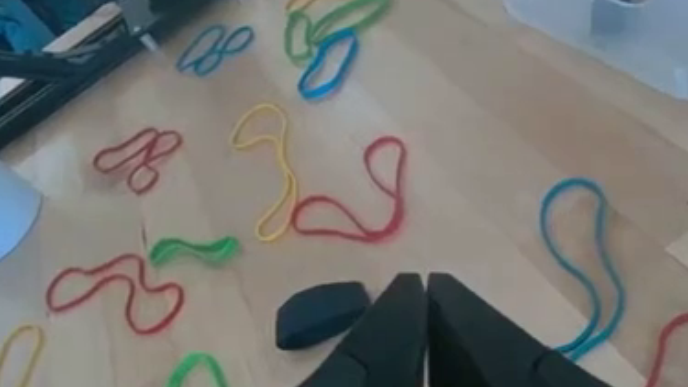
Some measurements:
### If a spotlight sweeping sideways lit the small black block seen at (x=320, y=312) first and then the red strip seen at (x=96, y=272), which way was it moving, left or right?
left

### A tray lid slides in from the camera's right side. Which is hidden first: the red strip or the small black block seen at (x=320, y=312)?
the small black block

